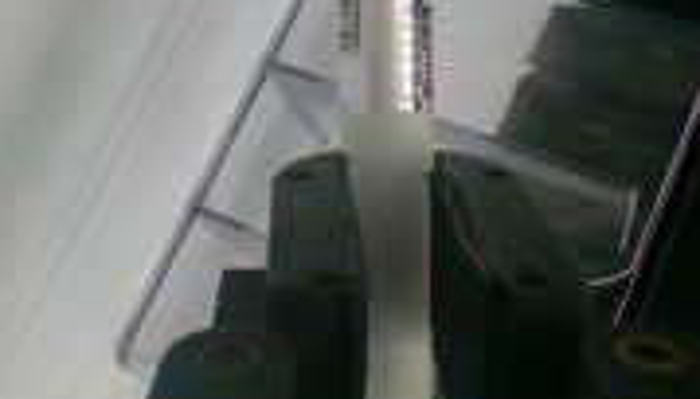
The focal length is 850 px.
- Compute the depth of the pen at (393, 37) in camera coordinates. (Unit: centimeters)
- 8.6 centimeters
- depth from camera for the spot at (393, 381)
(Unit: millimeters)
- 94 millimeters
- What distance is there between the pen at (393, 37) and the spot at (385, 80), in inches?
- 0.2 inches
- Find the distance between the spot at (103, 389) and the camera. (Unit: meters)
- 0.205 meters
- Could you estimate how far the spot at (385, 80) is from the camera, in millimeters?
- 86 millimeters
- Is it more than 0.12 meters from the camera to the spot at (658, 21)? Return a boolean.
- True
